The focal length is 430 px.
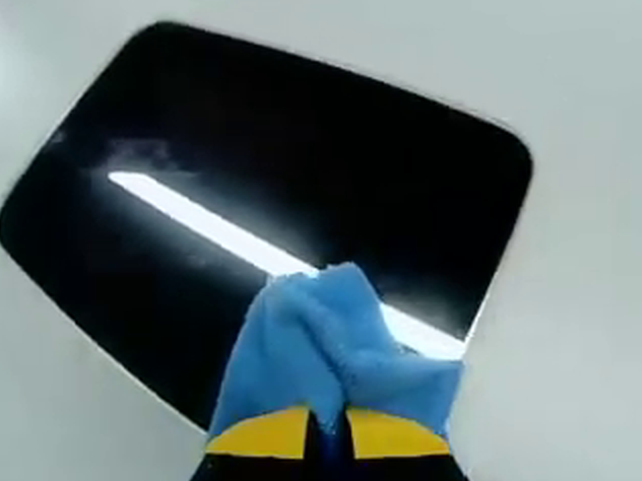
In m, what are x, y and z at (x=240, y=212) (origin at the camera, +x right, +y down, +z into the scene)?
(-0.032, -0.011, 0.170)

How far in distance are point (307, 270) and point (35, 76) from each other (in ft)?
0.82

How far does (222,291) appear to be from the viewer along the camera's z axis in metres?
0.16

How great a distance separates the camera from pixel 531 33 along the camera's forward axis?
19.2cm

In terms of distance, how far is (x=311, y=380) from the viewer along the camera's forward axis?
11.7cm

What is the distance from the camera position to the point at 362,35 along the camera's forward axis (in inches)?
8.03

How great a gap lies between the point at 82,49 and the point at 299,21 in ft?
0.51

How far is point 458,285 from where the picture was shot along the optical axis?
14.7 cm

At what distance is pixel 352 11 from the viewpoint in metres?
0.21

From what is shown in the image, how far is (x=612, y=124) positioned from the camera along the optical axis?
167 millimetres

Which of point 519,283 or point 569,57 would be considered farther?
point 569,57

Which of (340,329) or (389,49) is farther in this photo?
(389,49)

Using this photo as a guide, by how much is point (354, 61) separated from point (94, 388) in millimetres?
194

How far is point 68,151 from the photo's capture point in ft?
0.65

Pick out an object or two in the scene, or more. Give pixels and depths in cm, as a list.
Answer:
- blue cleaning cloth (324, 348): 12.1 cm

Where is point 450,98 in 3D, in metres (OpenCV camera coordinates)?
(0.060, -0.065, 0.183)

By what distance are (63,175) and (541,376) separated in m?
0.24
